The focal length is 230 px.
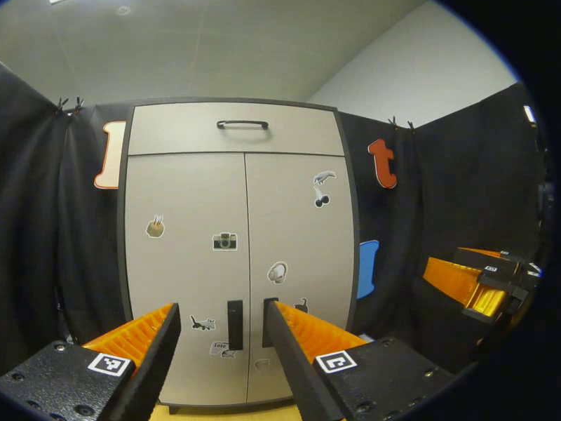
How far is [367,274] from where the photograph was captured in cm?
93.5

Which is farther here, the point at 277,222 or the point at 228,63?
the point at 228,63

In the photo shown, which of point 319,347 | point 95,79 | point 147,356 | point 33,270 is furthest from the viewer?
point 95,79

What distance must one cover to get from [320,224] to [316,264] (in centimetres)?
9.8

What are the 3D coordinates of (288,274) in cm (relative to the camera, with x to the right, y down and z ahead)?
(2.1, 14.6, 44.5)

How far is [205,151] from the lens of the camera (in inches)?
16.79

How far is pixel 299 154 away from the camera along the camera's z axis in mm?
493

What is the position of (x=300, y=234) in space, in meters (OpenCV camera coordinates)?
(0.043, 0.055, 0.463)

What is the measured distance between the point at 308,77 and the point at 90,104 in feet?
7.282

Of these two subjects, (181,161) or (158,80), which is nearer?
(181,161)

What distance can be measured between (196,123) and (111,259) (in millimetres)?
610

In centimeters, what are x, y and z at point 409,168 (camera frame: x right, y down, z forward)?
(72.1, -24.3, 106.4)

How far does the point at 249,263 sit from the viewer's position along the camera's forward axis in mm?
425

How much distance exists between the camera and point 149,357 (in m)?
0.068

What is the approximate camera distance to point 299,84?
2231 millimetres

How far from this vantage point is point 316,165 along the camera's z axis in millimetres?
497

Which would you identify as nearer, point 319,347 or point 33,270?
point 319,347

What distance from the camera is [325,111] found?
54.3cm

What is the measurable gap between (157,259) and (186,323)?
0.527 ft

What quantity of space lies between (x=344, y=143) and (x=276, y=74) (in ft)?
6.846

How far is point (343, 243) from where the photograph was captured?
0.488 meters

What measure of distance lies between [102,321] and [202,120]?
2.869ft

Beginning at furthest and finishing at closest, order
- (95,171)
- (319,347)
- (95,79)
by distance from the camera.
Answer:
1. (95,79)
2. (95,171)
3. (319,347)
